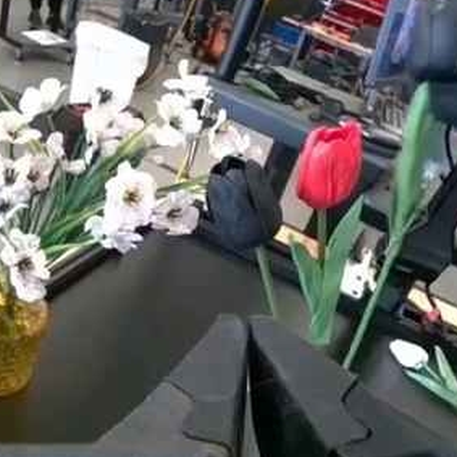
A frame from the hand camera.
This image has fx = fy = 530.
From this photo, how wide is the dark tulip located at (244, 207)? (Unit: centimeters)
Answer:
3.2 centimeters
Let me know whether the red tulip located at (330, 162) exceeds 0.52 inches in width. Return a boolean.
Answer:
True
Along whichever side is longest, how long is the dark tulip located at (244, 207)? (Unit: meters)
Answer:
0.046 meters
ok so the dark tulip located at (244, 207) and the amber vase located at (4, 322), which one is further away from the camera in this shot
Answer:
The amber vase
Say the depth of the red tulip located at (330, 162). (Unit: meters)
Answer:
0.265 meters
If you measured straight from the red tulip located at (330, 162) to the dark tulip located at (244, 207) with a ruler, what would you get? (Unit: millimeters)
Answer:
50 millimeters
